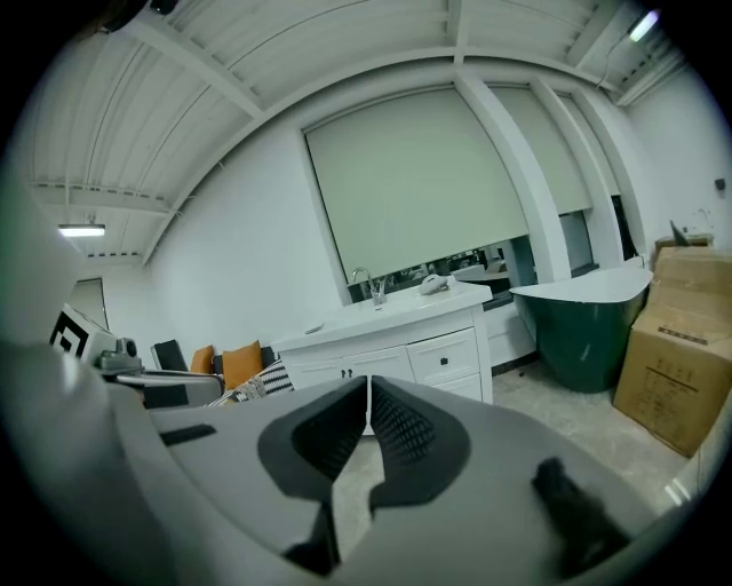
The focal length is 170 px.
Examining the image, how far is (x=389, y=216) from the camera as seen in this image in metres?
1.320

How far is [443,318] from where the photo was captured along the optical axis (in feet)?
2.186

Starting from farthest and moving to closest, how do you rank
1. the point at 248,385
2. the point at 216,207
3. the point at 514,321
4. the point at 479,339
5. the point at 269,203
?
the point at 216,207, the point at 269,203, the point at 514,321, the point at 248,385, the point at 479,339

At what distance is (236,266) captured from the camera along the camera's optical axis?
56.60 inches

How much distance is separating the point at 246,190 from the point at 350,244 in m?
1.223

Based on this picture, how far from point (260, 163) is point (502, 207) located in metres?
2.257

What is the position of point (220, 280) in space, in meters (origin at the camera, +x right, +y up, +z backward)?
(-1.575, 0.125, -1.508)

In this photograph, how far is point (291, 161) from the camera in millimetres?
1241

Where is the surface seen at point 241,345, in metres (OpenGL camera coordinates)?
(-1.307, -0.543, -1.518)

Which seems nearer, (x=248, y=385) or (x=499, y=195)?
(x=248, y=385)

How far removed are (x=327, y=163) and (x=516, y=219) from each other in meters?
1.729

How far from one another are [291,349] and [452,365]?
0.769 metres

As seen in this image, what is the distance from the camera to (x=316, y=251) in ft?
4.115

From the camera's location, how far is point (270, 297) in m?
1.373

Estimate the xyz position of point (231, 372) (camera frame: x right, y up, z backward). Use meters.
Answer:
(-1.308, -0.765, -1.315)

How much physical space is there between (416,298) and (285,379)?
116.1 centimetres

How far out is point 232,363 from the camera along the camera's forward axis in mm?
1341

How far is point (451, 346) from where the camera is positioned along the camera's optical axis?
2.210ft

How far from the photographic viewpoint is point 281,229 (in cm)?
129.9

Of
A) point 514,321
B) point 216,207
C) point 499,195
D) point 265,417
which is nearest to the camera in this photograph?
point 265,417

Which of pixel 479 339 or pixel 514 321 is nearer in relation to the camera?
pixel 479 339

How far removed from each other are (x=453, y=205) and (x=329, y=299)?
1217mm

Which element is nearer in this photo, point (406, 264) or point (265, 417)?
point (265, 417)
